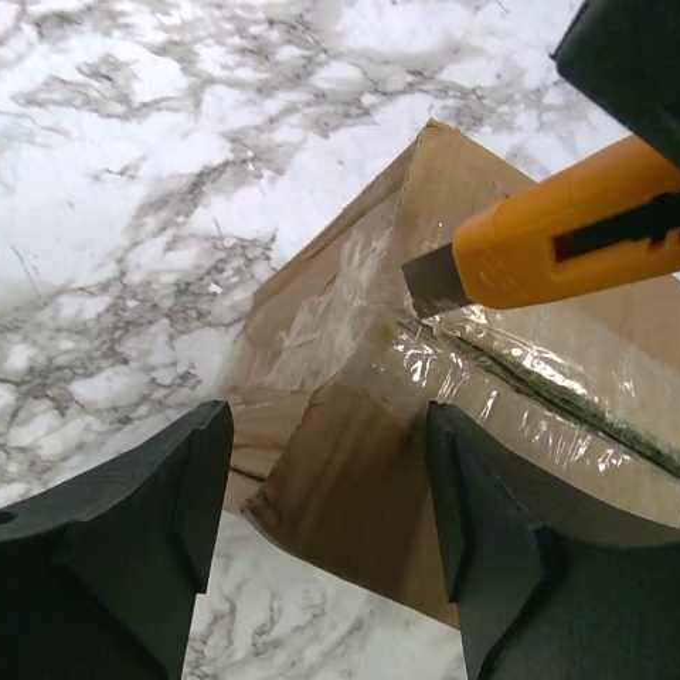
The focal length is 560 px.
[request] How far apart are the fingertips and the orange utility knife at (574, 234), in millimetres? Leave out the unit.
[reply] 80
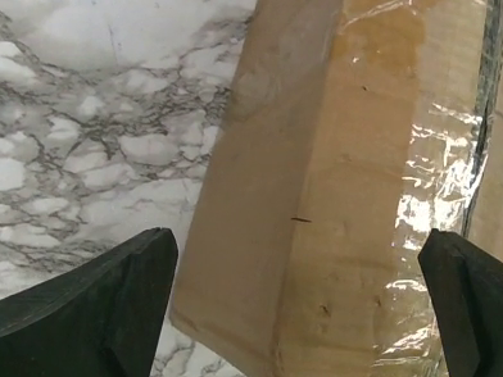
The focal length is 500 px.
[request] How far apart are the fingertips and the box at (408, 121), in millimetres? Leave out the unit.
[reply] 79
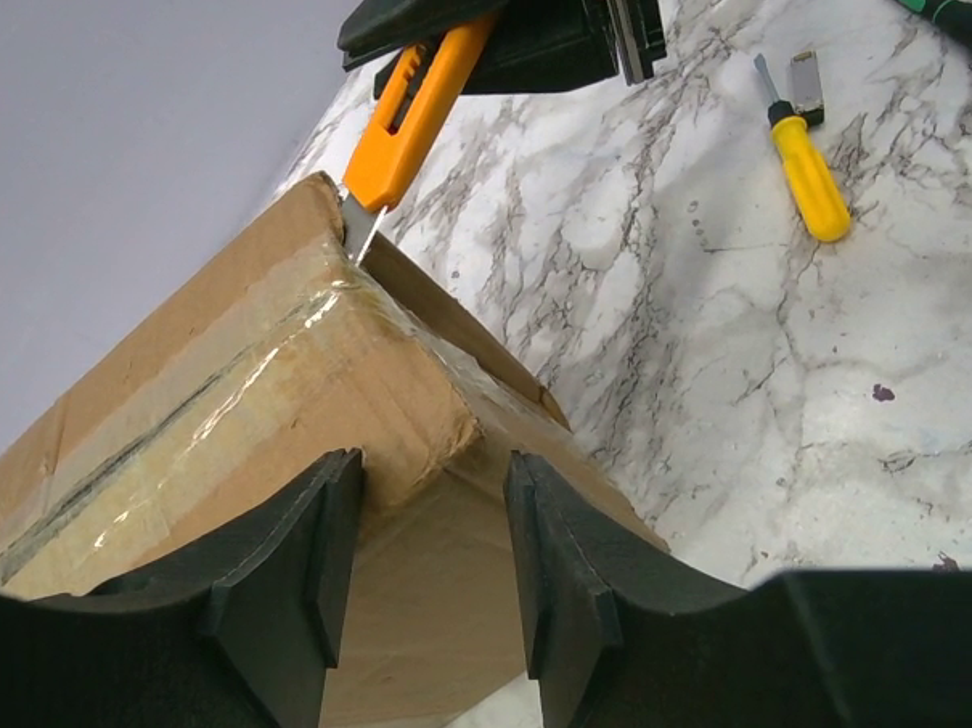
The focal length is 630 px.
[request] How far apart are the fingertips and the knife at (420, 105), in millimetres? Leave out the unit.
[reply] 121
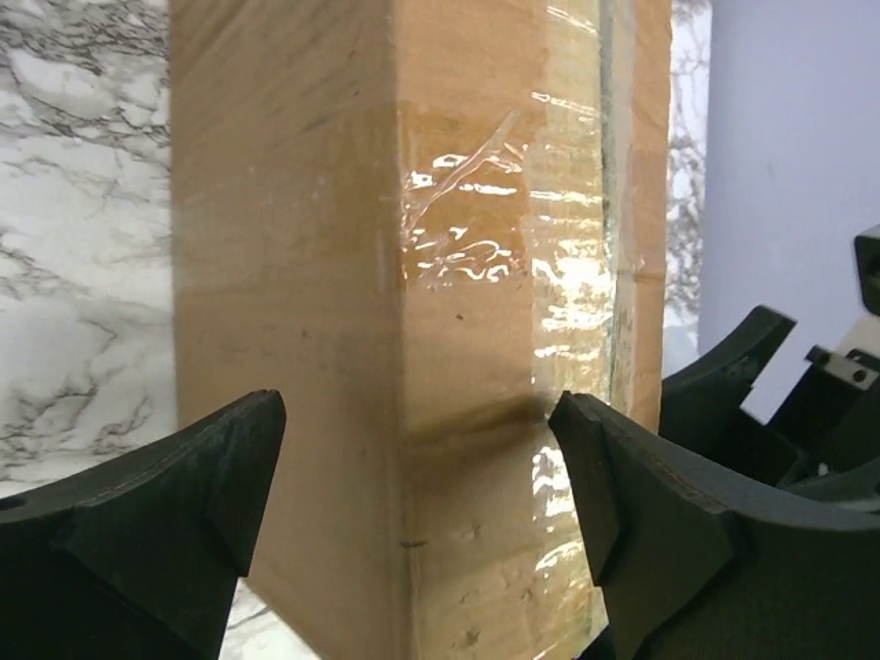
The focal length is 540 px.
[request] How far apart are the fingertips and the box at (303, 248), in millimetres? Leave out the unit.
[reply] 57
